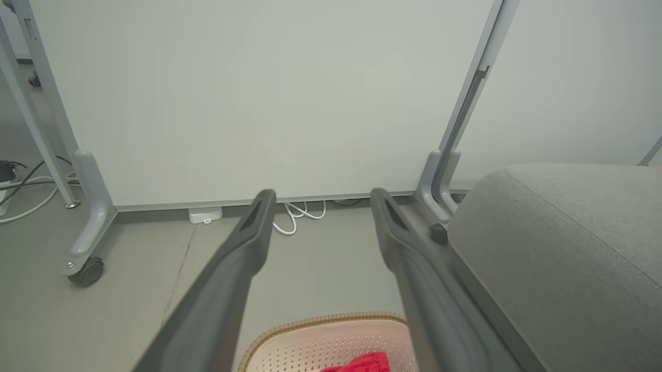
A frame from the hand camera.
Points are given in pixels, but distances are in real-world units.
pixel column 162, row 249 / pixel column 102, row 289 distance: 144mm
estimated 3D distance, pixel column 304, row 74 to pixel column 122, row 165: 496mm
farther from camera (pixel column 304, row 74 vs pixel column 487, row 105): pixel column 487, row 105
depth at pixel column 472, row 216: 572mm
distance camera to pixel column 114, row 99: 520mm
true distance pixel column 487, row 105 to pixel column 472, row 216: 401mm
further back: pixel column 162, row 249 or pixel column 102, row 289: pixel column 162, row 249
